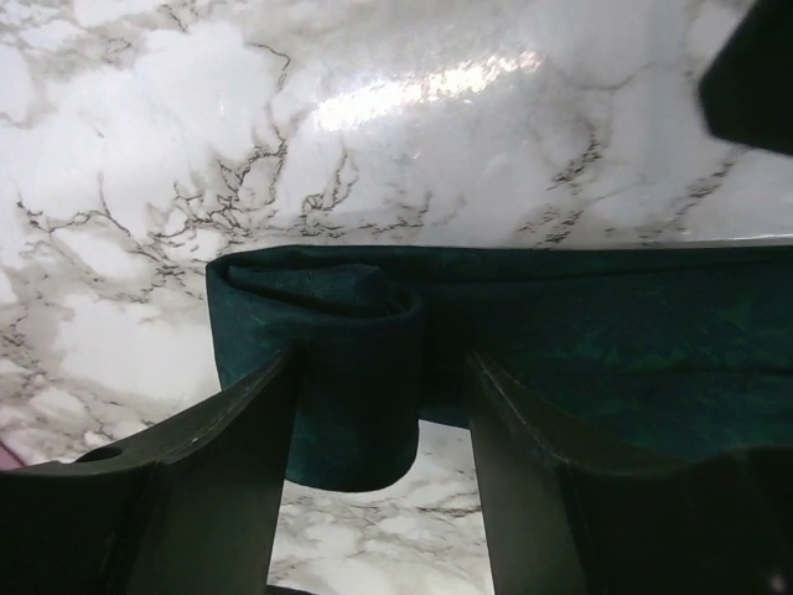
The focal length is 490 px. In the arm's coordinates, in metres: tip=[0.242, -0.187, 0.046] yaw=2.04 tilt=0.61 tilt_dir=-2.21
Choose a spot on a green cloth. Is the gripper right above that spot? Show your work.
Green cloth: at (662, 346)
Where the gripper would land: (379, 364)
Gap right in the image ≈ 0.082 m
Gap up in the image ≈ 0.007 m
Image right, in the arm's axes = (cos(yaw), sin(yaw)) = (cos(2.04), sin(2.04)) = (-0.452, 0.892)
Image up, in the arm's axes = (-sin(yaw), cos(yaw)) = (-0.892, -0.452)
Move = gap right · image right + gap up · image up = 0.082 · (-0.452, 0.892) + 0.007 · (-0.892, -0.452) = (-0.043, 0.070) m
Target = tip + move = (0.242, -0.187) + (-0.043, 0.070) = (0.199, -0.117) m
Length of the move = √((-0.043)² + 0.070²) = 0.082 m
Lined up (within 0.02 m)? 0.082 ≥ 0.02, so no
